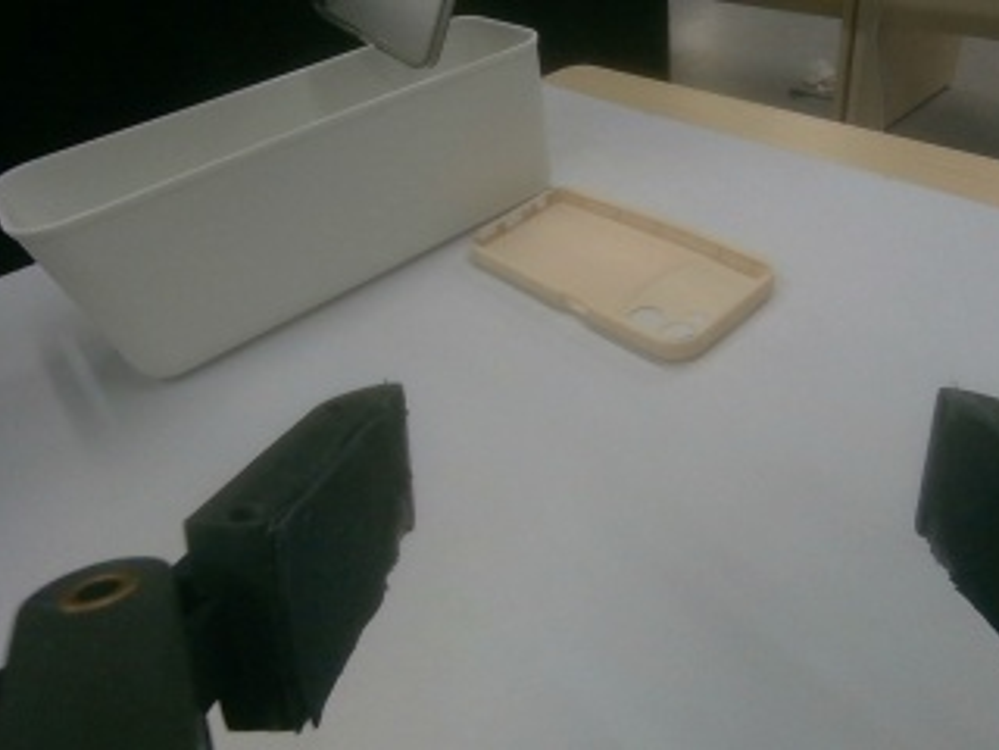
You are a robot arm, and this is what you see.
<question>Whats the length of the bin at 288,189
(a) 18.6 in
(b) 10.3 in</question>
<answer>(b)</answer>
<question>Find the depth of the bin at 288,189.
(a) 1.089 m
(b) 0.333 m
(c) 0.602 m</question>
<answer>(b)</answer>
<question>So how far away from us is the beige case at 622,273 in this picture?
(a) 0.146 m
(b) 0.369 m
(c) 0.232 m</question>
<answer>(b)</answer>
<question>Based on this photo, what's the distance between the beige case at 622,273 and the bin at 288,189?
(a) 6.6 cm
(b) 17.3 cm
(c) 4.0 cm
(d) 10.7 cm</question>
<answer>(b)</answer>
